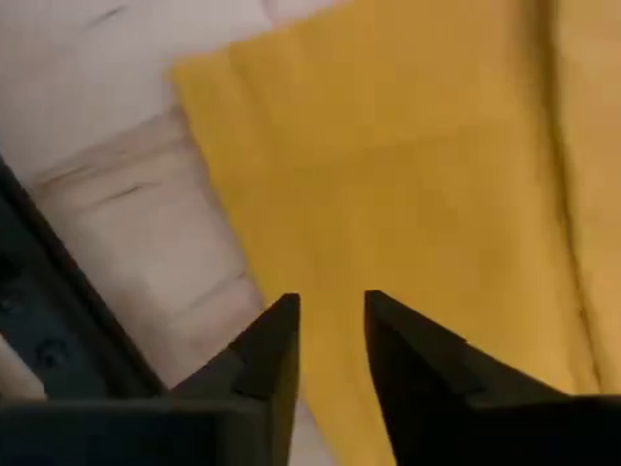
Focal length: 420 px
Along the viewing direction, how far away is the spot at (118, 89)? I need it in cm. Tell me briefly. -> 13.0 cm.
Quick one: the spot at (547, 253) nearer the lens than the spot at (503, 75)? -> no
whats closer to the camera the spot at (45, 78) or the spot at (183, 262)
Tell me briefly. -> The spot at (45, 78) is closer.
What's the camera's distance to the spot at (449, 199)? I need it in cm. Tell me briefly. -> The camera is 15.3 cm from the spot at (449, 199).
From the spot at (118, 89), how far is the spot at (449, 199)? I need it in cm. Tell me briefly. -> They're about 11.8 cm apart.
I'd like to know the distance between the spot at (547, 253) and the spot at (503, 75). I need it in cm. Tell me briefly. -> ~7.2 cm
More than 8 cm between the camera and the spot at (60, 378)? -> yes
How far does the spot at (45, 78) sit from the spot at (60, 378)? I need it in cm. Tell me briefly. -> The distance is about 9.8 cm.
